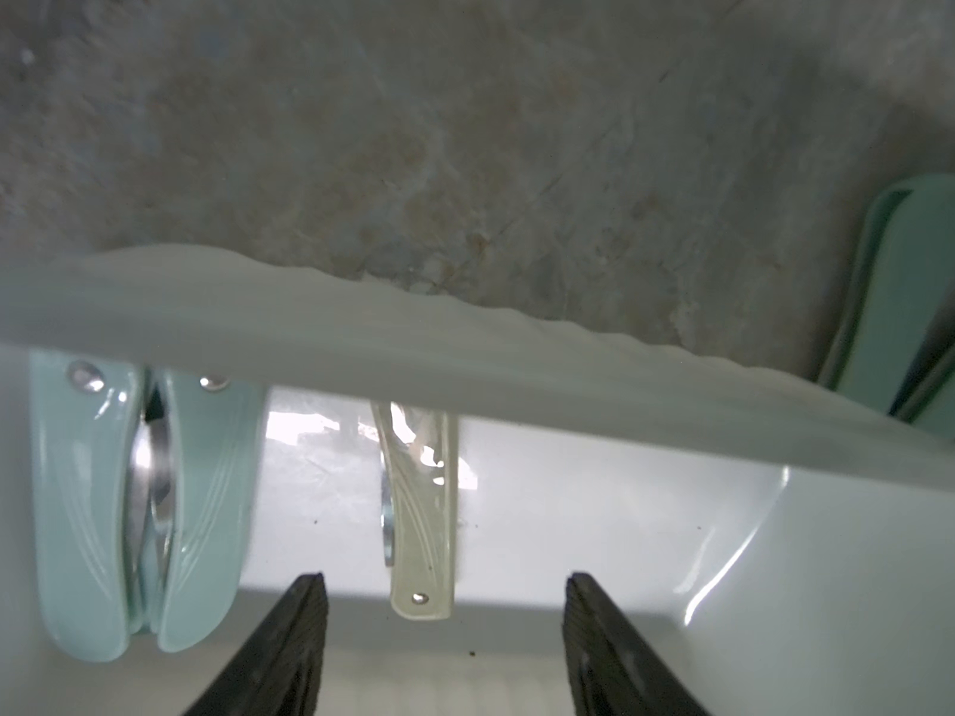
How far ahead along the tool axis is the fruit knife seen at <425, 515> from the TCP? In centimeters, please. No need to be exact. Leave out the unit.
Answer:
3
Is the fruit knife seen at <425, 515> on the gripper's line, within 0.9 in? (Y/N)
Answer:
Y.
